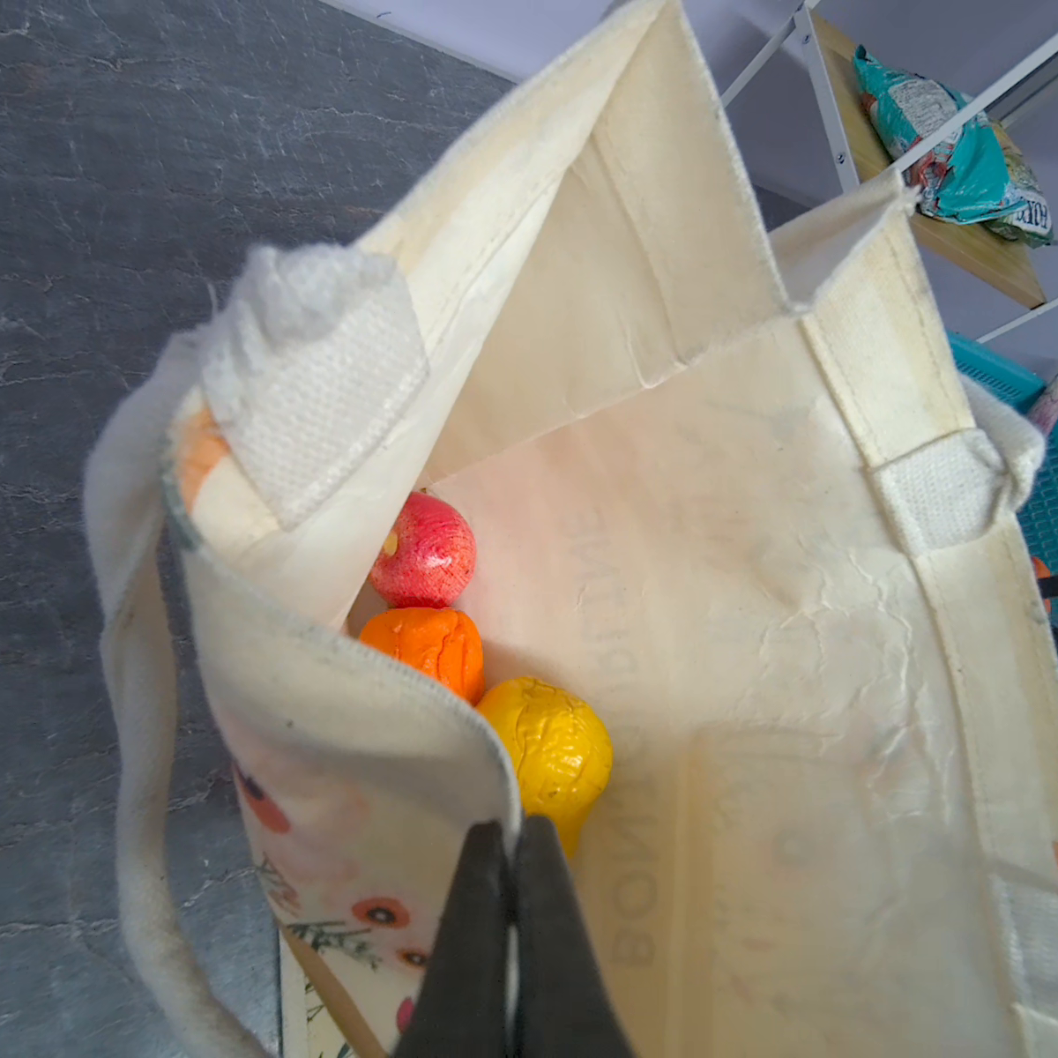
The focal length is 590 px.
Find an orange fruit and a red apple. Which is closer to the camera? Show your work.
Orange fruit: pixel (426, 637), depth ≈ 28.5 cm
Red apple: pixel (426, 563), depth ≈ 31.7 cm
Depths: 28.5 < 31.7
Closer: orange fruit
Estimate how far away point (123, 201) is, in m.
0.352
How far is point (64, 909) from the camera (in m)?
0.249
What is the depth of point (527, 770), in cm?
26.3
